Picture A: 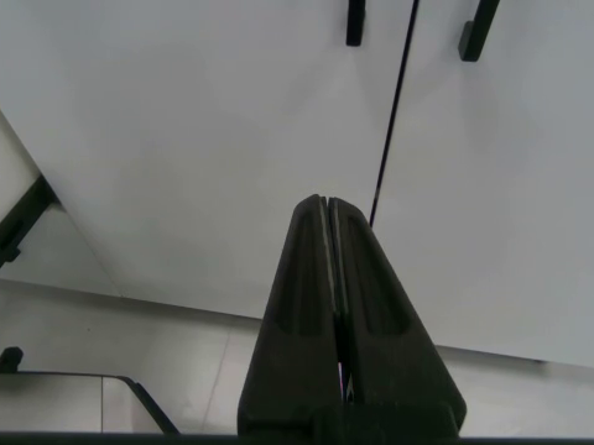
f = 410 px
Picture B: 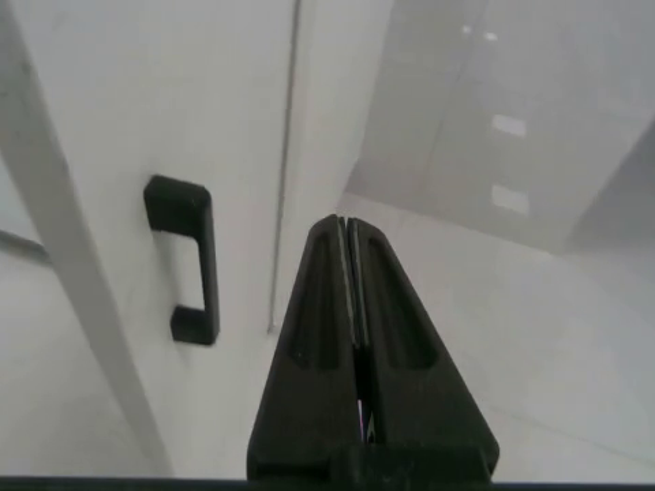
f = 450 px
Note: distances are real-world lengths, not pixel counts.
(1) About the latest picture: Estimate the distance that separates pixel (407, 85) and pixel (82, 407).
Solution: 90.1 cm
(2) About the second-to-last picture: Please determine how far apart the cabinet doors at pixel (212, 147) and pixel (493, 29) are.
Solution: 24.6 cm
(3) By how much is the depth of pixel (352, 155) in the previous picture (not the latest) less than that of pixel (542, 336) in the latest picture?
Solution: 64.9 cm
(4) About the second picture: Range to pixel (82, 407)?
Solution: 75.1 cm
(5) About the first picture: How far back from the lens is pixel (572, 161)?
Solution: 33.0 cm
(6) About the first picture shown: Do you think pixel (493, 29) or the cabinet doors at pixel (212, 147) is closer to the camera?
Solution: Pixel (493, 29)
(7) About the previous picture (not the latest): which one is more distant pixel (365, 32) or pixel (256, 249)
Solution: Pixel (256, 249)
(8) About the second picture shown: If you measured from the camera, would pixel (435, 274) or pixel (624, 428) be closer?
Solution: Pixel (624, 428)
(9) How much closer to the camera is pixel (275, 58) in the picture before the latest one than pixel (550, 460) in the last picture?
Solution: 50.8 cm
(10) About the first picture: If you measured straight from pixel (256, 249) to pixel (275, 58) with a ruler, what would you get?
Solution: 25.8 cm
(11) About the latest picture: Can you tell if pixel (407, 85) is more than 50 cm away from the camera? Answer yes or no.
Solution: Yes
